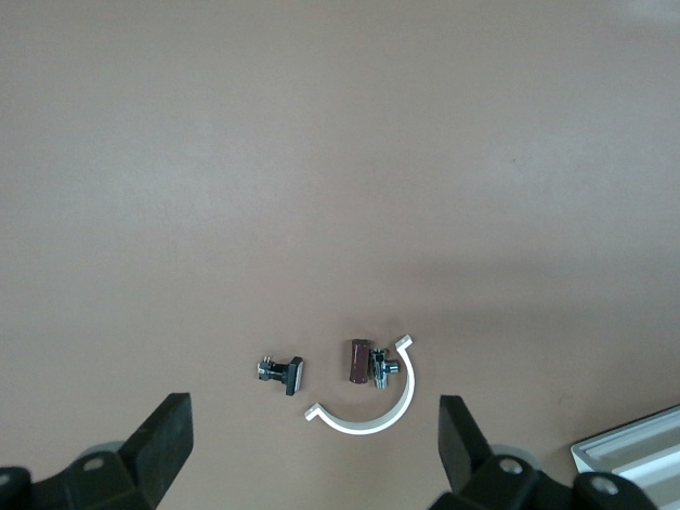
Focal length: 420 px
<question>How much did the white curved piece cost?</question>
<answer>I can't tell its price from the photo.</answer>
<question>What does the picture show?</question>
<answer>A white curved piece, a dark brown piece and two small dark fittings with metallic parts lie on a plain beige surface, with black gripper fingers at the bottom and part of a pale tray-like object at the right.</answer>
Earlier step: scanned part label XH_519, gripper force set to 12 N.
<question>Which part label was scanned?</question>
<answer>XH_519</answer>
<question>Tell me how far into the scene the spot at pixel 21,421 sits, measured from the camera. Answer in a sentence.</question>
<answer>The depth is 63.5 centimeters.</answer>
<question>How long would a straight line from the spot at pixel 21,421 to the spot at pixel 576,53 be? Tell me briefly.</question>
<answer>Close to 99.9 centimeters.</answer>
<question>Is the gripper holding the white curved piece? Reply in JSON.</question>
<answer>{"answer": "no"}</answer>
